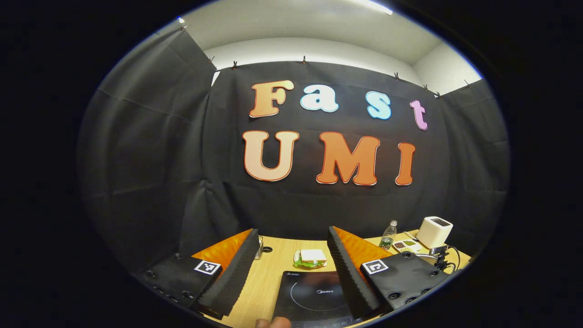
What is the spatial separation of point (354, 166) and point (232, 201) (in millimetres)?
722

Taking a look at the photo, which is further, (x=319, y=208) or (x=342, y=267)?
(x=319, y=208)

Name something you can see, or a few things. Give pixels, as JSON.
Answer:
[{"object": "white ceiling", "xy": [319, 27]}]

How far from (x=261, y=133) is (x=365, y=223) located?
0.855 m

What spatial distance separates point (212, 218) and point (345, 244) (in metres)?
0.802

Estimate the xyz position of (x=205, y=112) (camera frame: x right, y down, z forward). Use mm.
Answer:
(-543, -378, 750)

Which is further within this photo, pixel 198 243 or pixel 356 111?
pixel 356 111

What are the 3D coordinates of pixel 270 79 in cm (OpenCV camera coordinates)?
(-14.9, -70.3, 87.3)

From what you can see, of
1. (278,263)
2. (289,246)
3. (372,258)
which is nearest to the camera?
(372,258)

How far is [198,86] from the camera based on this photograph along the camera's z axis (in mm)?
677

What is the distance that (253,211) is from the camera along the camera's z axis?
75.4cm

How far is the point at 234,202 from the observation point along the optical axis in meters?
0.771

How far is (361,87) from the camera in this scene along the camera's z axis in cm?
81.0

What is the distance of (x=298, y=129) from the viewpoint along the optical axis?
794 mm

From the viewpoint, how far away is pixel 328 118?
789 mm

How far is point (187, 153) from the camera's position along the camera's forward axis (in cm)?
59.6

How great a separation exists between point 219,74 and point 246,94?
1.258 ft

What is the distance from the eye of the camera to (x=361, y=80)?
32.23 inches
